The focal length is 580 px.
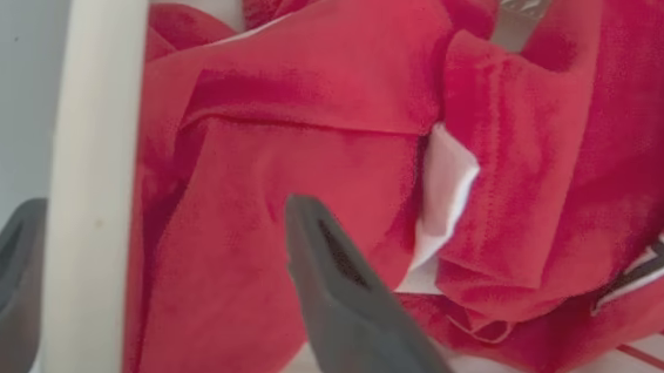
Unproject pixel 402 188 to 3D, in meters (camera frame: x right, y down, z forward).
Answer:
(0.018, 0.000, 0.165)

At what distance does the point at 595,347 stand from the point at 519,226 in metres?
0.077

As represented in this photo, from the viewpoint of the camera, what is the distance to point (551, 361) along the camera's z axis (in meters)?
0.231

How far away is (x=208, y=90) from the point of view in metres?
0.139

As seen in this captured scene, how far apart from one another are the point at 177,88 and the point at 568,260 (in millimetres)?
133

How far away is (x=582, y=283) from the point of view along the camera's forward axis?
203 millimetres

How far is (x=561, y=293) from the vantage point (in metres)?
0.203

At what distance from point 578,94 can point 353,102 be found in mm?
56

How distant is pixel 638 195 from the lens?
198 millimetres

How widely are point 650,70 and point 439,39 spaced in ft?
0.216

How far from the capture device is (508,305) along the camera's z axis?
0.198 m

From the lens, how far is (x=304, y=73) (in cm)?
14.4

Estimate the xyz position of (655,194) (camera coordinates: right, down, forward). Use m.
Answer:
(0.094, 0.001, 0.197)

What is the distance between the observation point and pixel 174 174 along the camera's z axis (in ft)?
0.458
